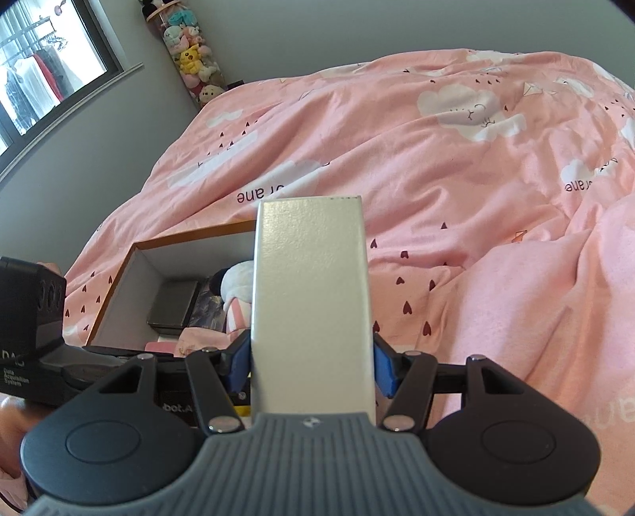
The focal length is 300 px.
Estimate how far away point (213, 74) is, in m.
1.64
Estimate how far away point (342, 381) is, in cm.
10.7
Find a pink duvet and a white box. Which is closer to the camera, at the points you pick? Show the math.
Pink duvet: at (457, 167), depth ≈ 37.0 cm
White box: at (312, 302), depth ≈ 11.9 cm
Comparison: 11.9 < 37.0
Answer: white box
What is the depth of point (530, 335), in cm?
15.3
